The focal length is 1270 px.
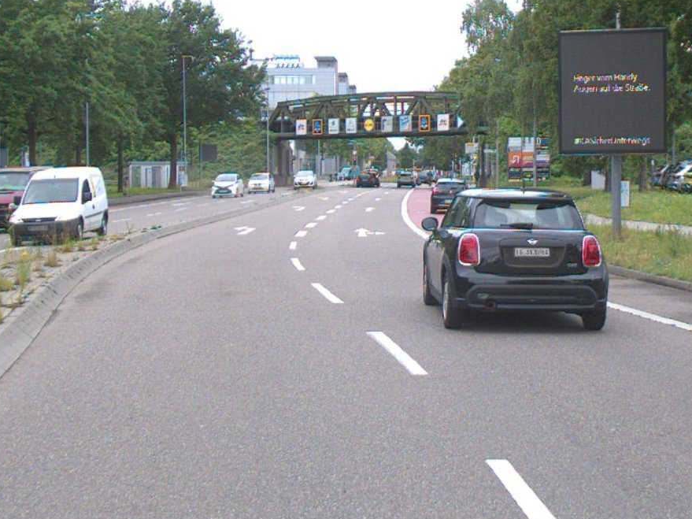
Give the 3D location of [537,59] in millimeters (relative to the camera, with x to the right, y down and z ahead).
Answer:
(9421, -9364, 61694)

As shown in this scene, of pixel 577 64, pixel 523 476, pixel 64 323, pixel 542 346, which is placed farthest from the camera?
pixel 577 64

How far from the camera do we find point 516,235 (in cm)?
1237

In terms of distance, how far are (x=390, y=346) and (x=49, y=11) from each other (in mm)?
59124

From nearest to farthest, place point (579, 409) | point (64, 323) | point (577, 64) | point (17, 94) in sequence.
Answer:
point (579, 409) < point (64, 323) < point (577, 64) < point (17, 94)

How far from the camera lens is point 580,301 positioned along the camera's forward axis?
12.2 m

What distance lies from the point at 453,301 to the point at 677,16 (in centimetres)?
1873

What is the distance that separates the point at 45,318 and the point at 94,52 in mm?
58581

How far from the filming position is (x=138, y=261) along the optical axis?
23.6 metres

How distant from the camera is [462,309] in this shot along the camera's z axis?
1233 cm

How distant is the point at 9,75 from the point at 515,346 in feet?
180

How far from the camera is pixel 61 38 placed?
63526 millimetres

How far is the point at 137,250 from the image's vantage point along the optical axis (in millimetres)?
26994

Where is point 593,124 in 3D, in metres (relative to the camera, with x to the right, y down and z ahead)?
(5.67, -2.94, 28.72)

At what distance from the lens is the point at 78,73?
7159 cm

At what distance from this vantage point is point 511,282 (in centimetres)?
1208

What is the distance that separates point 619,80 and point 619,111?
0.66 m

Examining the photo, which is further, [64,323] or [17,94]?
[17,94]

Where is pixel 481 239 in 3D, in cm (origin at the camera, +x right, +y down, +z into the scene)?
(133, -19, 1239)

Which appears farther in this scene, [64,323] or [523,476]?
[64,323]

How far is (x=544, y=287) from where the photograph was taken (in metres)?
12.2

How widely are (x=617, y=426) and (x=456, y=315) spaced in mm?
4716
